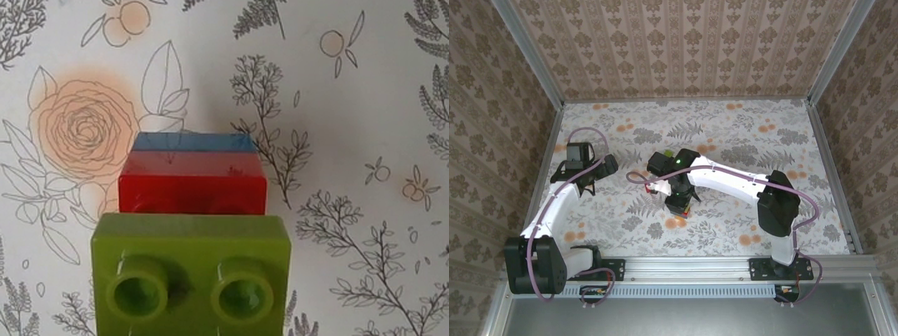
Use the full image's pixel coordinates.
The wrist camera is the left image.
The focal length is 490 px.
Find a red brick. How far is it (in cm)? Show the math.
Position in the image: (191, 190)
Edges: (119, 181), (266, 184)
Size in pixels = sqrt((266 - 119)^2 + (184 - 181)^2) = 147 px
Real size ≈ 3.1 cm
Distance = focal length * real size / size in pixels = 490 * 3.1 / 147 = 10.3 cm
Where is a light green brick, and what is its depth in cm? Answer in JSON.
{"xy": [190, 299], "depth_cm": 8.1}
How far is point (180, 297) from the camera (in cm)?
8.1
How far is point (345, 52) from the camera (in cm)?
16.5
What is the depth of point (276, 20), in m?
0.162
